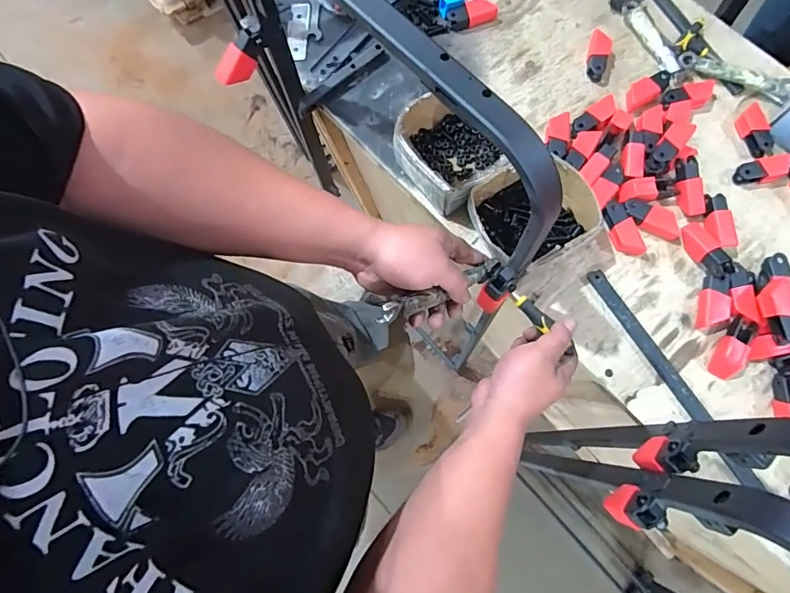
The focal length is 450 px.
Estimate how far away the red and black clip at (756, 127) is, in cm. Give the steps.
Endpoints: (747, 105), (771, 155)
Actual size ≈ 8.7 cm
Size in pixels = √((771 − 747)² + (155 − 105)²) = 55 px
Distance from the camera = focal length × actual size / size in pixels = 450 × 8.7 / 55 = 71.2 cm
